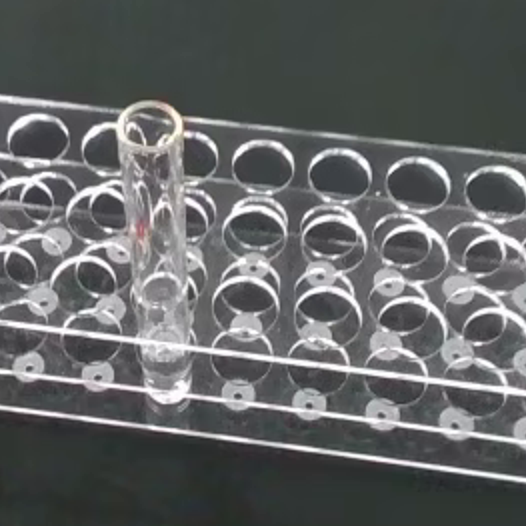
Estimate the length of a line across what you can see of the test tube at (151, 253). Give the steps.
True span ≈ 1.5 cm
Endpoints: (131, 254), (185, 252)
Span in the image = √((185 − 131)² + (254 − 252)²) = 54 px
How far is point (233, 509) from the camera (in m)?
0.391
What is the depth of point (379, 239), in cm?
37.3
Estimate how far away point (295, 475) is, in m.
0.396
